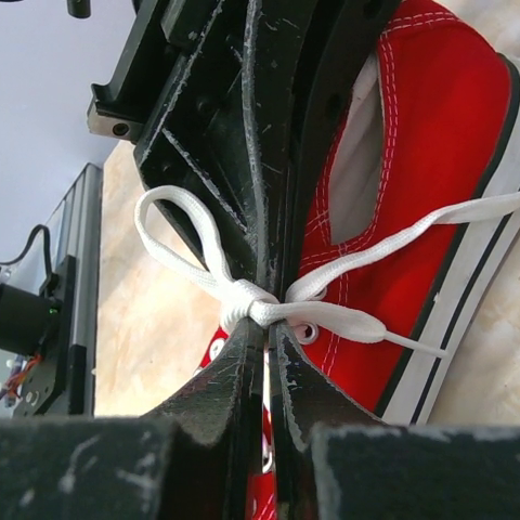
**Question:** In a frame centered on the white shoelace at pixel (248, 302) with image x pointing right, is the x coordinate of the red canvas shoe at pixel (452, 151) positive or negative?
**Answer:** positive

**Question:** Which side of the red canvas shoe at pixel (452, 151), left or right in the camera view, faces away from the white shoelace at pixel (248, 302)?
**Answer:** right

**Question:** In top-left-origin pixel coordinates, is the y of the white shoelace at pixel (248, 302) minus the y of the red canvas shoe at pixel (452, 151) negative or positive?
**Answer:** positive

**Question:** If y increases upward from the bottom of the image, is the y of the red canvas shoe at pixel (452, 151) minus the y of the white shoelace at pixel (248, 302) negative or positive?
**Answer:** positive

